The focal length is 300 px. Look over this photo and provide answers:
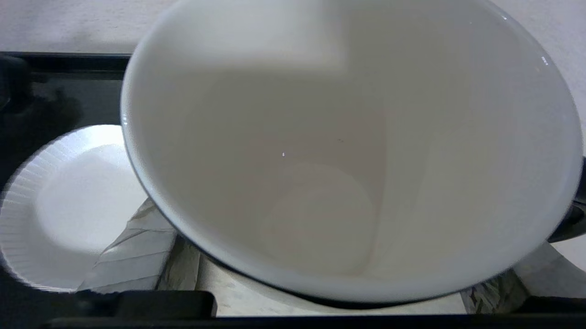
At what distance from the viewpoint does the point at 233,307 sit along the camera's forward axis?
17.5cm

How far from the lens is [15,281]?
173 millimetres
